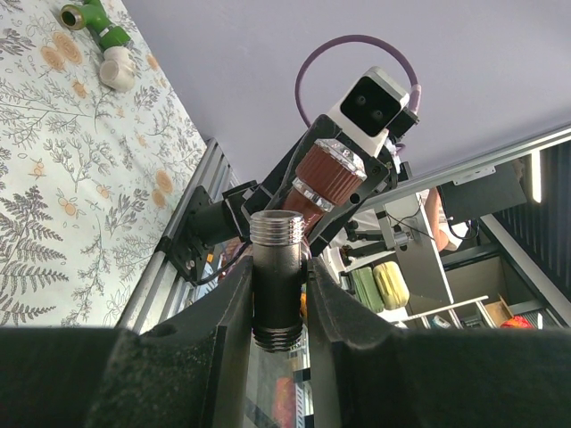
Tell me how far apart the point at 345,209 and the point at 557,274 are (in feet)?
17.00

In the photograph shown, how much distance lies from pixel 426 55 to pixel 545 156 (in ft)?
13.37

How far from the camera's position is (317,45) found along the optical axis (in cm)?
69.6

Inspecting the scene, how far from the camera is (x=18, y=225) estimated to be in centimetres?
28.0

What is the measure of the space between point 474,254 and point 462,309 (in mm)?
1550

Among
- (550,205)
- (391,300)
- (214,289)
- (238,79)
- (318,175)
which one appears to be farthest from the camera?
(550,205)

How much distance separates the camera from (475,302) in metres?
4.31

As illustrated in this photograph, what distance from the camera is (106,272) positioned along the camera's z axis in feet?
1.16

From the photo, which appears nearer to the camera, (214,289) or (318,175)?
(214,289)

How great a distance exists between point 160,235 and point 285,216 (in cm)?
38.0

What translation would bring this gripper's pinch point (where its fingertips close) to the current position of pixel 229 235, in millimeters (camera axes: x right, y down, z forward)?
(-85, 9, 387)

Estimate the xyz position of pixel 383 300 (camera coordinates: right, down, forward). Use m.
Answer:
(0.962, 0.832, 3.480)

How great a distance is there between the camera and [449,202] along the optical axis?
1.00 metres

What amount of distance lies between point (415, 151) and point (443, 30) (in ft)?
0.86

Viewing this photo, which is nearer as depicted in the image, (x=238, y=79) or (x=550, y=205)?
(x=238, y=79)

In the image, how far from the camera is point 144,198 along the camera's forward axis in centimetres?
46.2

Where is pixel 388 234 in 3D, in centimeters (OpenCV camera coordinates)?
(30.5, 4.8, 104.8)

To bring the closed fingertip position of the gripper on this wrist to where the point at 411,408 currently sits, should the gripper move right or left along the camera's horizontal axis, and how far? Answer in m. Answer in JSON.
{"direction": "right", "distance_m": 0.016}

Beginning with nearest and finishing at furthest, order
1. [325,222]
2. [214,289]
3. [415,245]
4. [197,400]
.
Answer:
[197,400] < [214,289] < [325,222] < [415,245]

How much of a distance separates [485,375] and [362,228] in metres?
1.52

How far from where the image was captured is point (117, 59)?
460 millimetres

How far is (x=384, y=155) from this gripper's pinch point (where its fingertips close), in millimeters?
229

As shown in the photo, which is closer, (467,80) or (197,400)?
(197,400)

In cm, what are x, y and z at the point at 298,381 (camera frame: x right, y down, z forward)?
(2.4, 36.5, 77.3)

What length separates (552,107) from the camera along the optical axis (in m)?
0.77

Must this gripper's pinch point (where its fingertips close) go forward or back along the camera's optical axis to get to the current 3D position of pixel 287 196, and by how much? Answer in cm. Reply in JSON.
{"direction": "forward", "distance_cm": 6.8}

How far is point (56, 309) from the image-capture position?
11.30 inches
